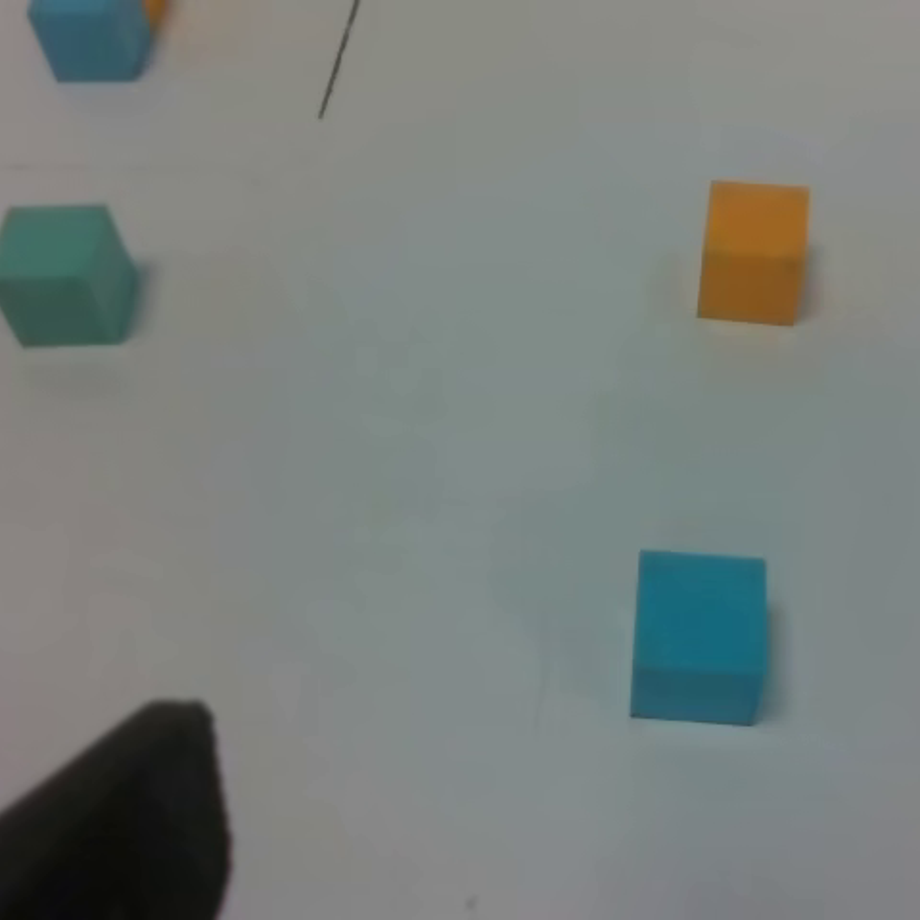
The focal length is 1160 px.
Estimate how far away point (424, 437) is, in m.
0.46
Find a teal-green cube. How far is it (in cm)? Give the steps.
Location: (60, 275)
Opposite edges: (62, 206), (62, 345)
Apparent size = 345 − 206 = 139 px
Physical size ≈ 5.7 cm
Depth = focal length × physical size / apparent size = 1160 × 5.7 / 139 = 47.6 cm
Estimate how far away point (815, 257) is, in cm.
51.8
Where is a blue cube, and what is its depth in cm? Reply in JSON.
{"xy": [698, 637], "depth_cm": 36.1}
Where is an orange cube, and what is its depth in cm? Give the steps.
Location: (756, 252)
Opposite edges: (748, 323), (761, 185)
Apparent size = √((761 − 748)² + (323 − 185)²) = 139 px
Physical size ≈ 5.6 cm
Depth = focal length × physical size / apparent size = 1160 × 5.6 / 139 = 46.7 cm
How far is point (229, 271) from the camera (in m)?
0.52
